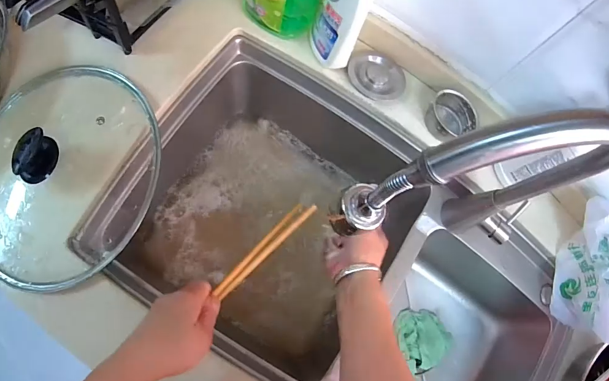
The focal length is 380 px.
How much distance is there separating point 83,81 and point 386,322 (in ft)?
1.656

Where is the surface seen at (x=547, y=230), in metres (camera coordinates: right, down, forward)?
(0.409, 0.050, 0.535)

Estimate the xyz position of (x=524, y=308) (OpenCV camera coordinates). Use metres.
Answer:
(0.453, 0.221, 0.646)

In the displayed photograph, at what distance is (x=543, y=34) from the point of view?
36.0cm

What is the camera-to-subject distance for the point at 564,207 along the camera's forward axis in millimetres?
533

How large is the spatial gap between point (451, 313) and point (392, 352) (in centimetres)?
36.5

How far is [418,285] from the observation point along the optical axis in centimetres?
66.8

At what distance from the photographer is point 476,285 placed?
0.668 m

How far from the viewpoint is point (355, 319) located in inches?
15.59

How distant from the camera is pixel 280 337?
0.554 meters

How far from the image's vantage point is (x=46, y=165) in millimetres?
371

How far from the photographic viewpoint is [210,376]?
0.384m

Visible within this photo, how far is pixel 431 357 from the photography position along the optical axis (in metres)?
0.611

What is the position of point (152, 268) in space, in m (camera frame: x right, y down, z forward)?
(-0.250, 0.122, 0.571)
